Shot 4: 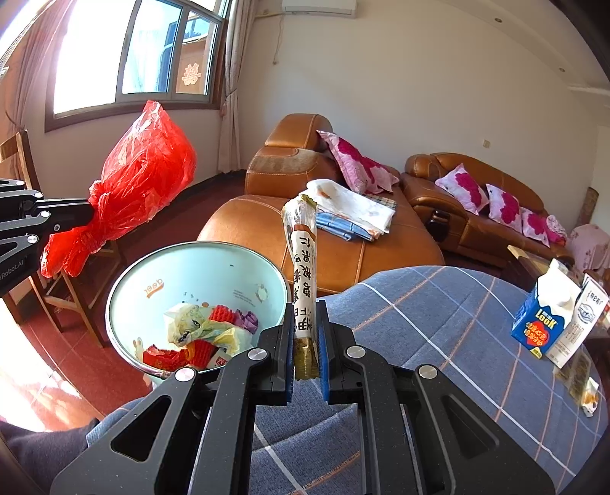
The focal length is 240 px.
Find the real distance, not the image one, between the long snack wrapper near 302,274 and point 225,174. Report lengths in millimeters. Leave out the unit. 2717
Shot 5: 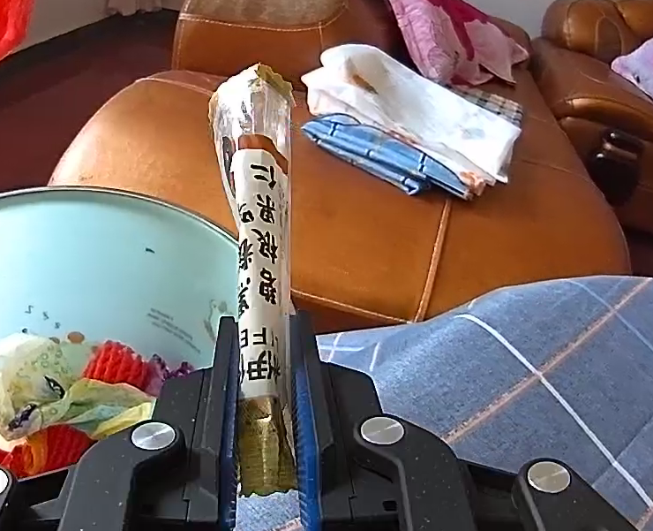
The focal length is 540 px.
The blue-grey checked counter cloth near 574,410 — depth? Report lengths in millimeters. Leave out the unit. 233
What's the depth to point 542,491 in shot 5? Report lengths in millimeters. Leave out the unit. 70
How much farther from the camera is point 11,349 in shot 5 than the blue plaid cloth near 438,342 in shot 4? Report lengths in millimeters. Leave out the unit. 78
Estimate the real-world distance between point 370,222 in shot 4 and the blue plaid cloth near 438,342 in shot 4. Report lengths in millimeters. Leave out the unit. 741
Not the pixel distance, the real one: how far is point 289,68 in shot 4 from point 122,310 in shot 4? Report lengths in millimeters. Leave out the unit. 2724
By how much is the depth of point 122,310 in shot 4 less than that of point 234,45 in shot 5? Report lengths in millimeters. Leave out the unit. 857
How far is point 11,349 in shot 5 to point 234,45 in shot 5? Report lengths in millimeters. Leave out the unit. 945
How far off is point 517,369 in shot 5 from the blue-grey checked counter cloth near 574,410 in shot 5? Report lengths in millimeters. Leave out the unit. 35
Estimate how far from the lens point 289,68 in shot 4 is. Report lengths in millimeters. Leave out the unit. 2005
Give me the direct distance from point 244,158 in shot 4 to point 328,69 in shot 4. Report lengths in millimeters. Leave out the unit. 1421
